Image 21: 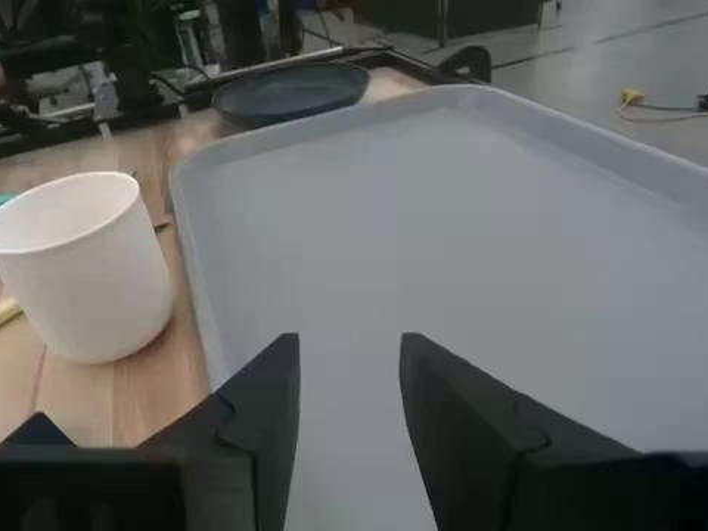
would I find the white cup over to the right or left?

Left

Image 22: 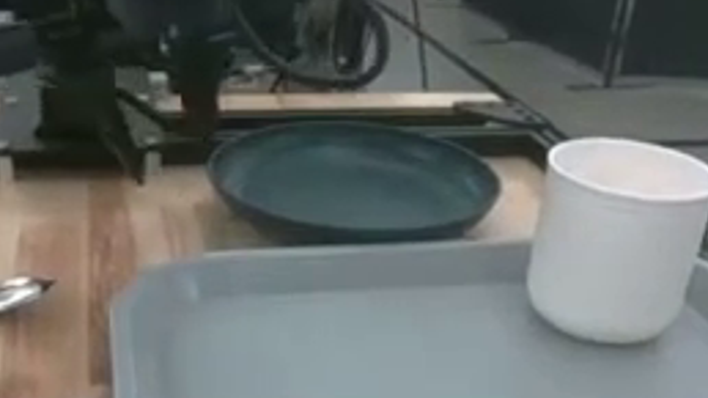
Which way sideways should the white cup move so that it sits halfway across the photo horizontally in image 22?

Left

